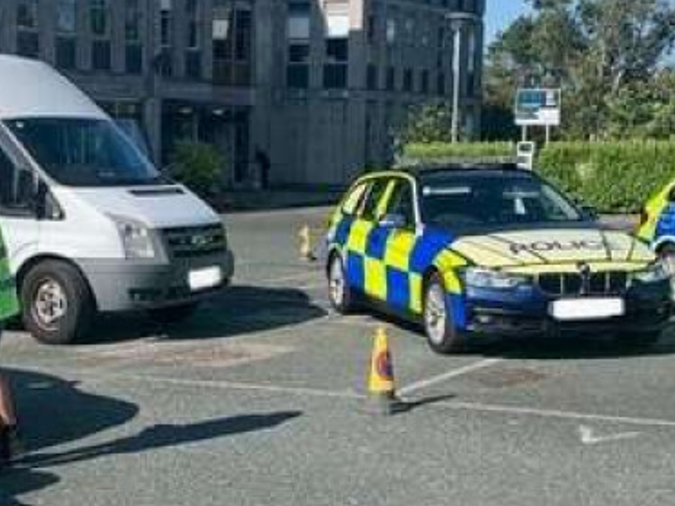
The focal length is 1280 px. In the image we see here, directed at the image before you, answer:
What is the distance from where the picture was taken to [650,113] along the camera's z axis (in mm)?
43887

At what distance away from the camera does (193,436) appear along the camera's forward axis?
7.31m

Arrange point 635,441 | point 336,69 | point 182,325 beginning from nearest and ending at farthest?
1. point 635,441
2. point 182,325
3. point 336,69

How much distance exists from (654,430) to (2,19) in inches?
1223

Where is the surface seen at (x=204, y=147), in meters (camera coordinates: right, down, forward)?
(-3.90, -3.08, 37.00)

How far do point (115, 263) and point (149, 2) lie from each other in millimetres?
32585

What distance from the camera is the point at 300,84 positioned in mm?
53499

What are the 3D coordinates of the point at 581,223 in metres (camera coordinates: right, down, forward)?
(2.01, -0.25, 10.73)

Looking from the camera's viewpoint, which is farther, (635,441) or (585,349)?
(585,349)

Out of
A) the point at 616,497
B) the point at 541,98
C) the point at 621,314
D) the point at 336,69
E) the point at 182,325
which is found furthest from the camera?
the point at 336,69

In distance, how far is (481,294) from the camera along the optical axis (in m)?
9.51

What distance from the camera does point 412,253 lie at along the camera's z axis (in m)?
10.6

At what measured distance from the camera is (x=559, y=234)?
10.1 meters

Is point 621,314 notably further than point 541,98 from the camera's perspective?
No

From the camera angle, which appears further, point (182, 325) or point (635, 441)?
point (182, 325)

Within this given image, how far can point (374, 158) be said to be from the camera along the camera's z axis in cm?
5478

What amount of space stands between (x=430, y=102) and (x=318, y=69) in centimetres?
729

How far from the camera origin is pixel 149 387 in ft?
28.9

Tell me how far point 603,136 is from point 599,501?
40119mm

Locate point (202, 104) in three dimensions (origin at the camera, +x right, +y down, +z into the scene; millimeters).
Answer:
(-4863, -5351, 45452)

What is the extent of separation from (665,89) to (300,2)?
16.7m

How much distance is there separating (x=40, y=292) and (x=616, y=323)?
4745 millimetres

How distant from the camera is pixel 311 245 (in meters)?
14.1
